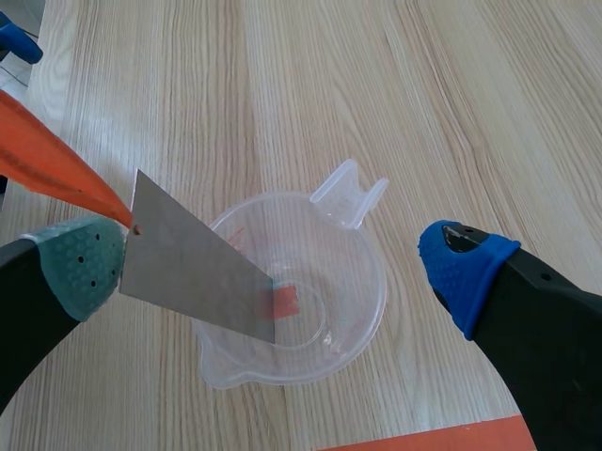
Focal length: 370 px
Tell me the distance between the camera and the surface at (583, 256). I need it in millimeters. 274
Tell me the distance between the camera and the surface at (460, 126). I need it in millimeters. 322
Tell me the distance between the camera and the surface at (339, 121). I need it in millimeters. 321
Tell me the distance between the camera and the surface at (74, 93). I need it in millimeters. 328
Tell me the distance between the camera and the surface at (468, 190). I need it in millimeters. 296
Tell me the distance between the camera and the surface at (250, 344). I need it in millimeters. 246
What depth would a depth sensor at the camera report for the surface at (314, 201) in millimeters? 290
